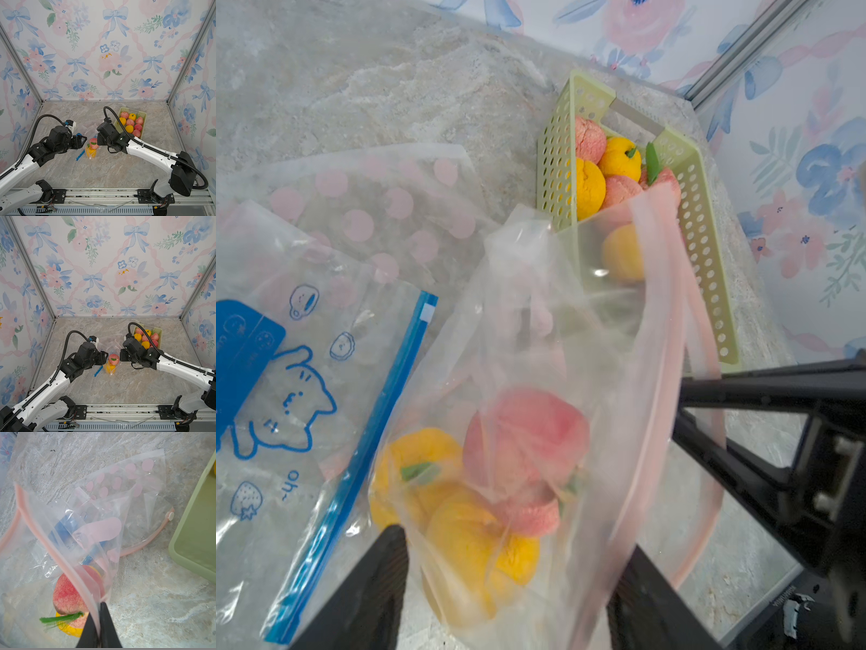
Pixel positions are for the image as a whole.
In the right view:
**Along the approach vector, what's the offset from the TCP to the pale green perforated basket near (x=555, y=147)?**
I'd say 381 millimeters.

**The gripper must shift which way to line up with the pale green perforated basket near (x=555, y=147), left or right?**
That's right.

